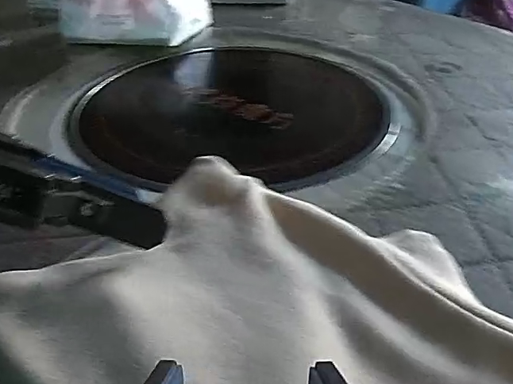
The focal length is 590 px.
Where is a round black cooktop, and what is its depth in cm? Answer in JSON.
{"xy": [285, 117], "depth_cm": 41.3}
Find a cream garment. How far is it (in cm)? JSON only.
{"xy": [259, 286], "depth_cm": 24.0}
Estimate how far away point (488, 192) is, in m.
0.33
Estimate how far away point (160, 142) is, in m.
0.39
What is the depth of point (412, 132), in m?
0.39
